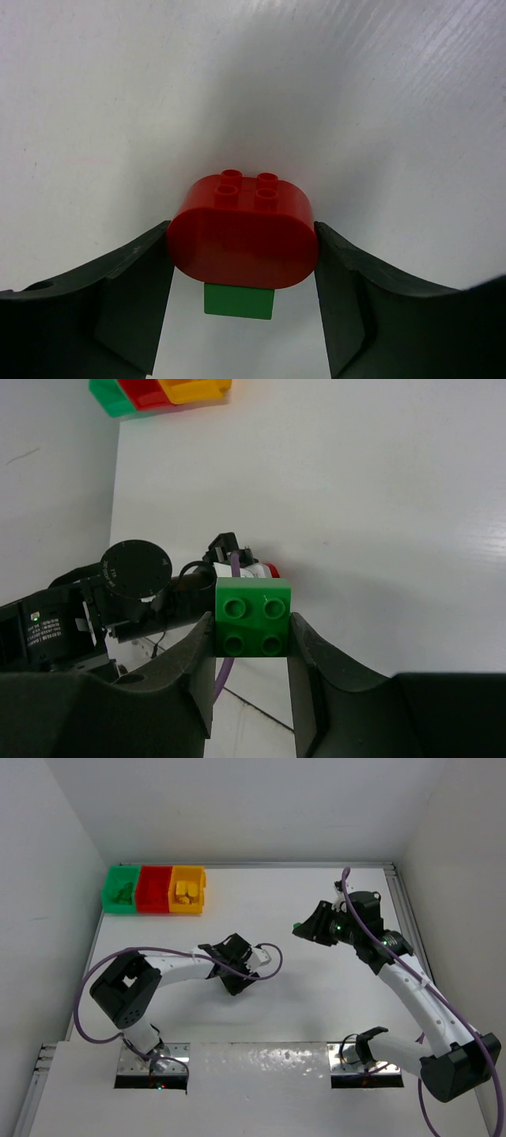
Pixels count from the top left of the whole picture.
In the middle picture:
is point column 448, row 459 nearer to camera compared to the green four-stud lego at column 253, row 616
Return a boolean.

False

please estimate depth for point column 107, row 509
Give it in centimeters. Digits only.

82.1

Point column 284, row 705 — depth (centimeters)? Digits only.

43.8

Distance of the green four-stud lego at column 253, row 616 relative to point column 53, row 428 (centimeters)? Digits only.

80.0

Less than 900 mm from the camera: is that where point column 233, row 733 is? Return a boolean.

True

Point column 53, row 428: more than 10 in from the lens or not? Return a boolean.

True

